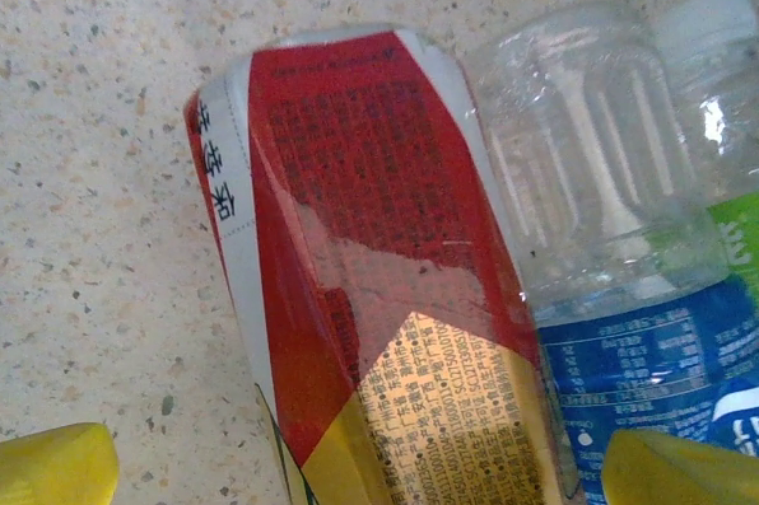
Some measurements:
> To narrow the gap between the blue bottle near (619, 284) and the red bottle near (364, 297) by nudging only the red bottle near (364, 297), which side of the red bottle near (364, 297) do you touch, left or right, in the camera's view?
[A] left [B] right
A
> Interpolating halfway from the blue bottle near (619, 284) toward the red bottle near (364, 297), is the new point to the left or right of where you started?
[A] right [B] left
B
